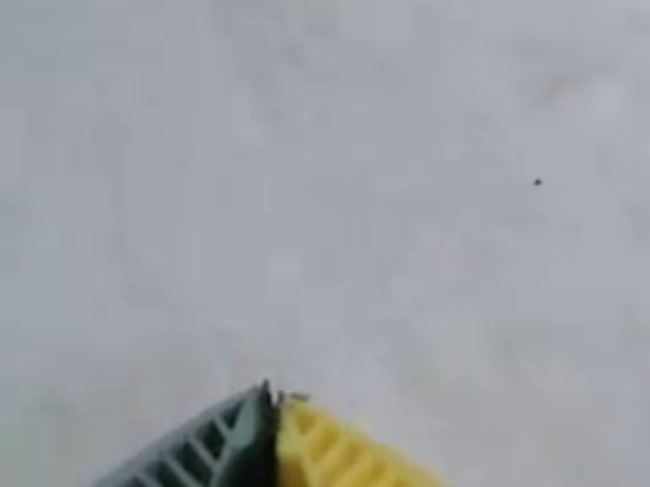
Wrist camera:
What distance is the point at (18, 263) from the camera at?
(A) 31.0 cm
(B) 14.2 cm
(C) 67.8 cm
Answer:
(B) 14.2 cm
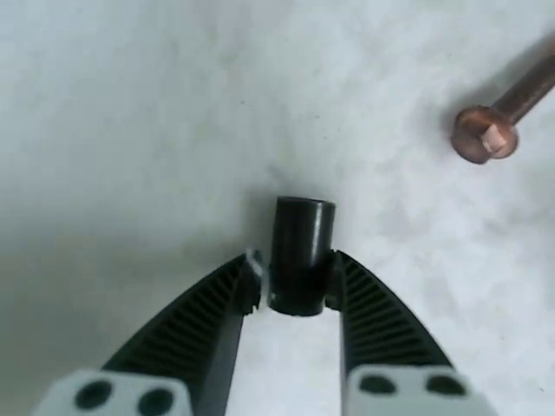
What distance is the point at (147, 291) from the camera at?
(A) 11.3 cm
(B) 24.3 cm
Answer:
(A) 11.3 cm
